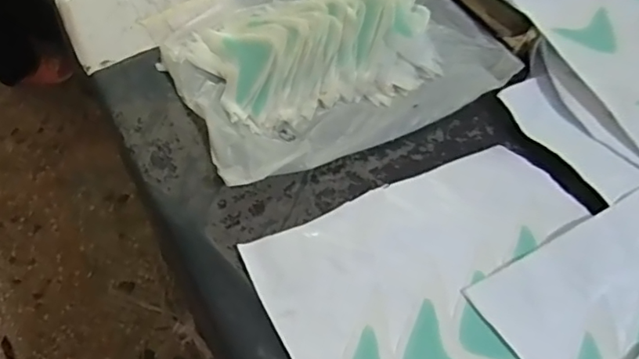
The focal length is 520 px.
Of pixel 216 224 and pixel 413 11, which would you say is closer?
pixel 216 224

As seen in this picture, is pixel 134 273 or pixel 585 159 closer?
pixel 585 159

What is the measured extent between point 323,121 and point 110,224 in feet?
3.203

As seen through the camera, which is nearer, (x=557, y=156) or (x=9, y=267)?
(x=557, y=156)

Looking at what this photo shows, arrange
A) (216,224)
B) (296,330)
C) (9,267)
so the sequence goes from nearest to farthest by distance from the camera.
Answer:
1. (296,330)
2. (216,224)
3. (9,267)

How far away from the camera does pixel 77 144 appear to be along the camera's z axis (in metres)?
1.614

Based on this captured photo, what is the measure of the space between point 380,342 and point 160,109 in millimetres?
444

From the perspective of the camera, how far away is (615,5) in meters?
0.979

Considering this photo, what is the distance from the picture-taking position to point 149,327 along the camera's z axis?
53.36 inches

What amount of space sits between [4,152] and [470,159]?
1452 mm

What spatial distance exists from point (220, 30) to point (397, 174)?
365 mm

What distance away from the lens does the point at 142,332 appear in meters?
1.344

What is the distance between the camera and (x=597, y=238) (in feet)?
2.441

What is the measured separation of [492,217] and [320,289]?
0.822 feet

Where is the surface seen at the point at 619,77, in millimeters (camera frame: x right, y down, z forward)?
(441, -160, 906)

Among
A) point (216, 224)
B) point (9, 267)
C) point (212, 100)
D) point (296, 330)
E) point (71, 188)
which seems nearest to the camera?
point (296, 330)

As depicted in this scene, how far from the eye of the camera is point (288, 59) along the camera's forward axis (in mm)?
773

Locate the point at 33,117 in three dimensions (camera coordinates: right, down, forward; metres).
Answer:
(-0.978, -0.208, 1.625)

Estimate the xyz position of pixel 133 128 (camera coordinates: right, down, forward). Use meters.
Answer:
(-0.283, -0.076, 0.751)

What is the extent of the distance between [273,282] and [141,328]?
33.68 inches

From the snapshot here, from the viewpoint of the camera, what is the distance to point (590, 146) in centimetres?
80.7

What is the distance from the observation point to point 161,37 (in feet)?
2.750

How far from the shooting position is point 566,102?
831 mm
